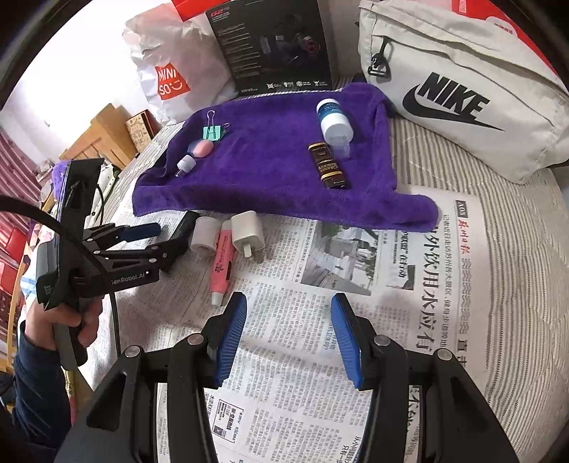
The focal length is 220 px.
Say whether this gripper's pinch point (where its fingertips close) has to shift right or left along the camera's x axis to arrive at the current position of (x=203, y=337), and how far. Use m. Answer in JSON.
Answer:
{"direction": "left", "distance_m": 0.035}

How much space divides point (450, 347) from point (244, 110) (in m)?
0.42

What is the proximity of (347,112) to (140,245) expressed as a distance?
0.35 meters

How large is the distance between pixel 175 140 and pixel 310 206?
0.28 metres

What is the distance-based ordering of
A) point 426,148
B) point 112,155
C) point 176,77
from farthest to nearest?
point 112,155 > point 176,77 > point 426,148

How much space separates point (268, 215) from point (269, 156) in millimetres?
92

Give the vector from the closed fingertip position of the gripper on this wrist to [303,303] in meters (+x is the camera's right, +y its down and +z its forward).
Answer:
(0.011, 0.014, 0.047)

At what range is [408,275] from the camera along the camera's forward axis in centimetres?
16.4

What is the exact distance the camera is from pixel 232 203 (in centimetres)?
22.5

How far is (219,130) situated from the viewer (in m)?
0.31

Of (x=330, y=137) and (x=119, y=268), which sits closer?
(x=119, y=268)

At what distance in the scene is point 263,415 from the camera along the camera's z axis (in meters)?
0.13

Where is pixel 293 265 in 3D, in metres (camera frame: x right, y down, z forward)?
(0.004, 0.021, 0.195)

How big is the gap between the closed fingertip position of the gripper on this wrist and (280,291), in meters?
0.06

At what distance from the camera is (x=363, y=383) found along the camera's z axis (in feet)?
0.21

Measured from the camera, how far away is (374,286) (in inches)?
6.62

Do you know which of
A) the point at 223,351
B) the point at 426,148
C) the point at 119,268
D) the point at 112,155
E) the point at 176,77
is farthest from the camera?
the point at 112,155

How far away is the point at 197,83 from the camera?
333 mm

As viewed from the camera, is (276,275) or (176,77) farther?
(176,77)

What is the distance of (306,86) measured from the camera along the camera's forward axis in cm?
35.4

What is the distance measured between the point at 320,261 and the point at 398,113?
0.856 ft

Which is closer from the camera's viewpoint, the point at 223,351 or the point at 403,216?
the point at 223,351

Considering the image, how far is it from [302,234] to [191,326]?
139 mm

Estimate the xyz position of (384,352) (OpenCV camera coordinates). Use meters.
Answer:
(0.036, 0.041, 0.069)

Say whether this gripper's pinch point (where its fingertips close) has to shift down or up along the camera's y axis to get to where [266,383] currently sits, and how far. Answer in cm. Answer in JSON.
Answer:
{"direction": "down", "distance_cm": 7.3}

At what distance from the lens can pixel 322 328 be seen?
0.16 metres

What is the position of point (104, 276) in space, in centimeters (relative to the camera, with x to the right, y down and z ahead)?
(-14.6, 2.7, 12.6)
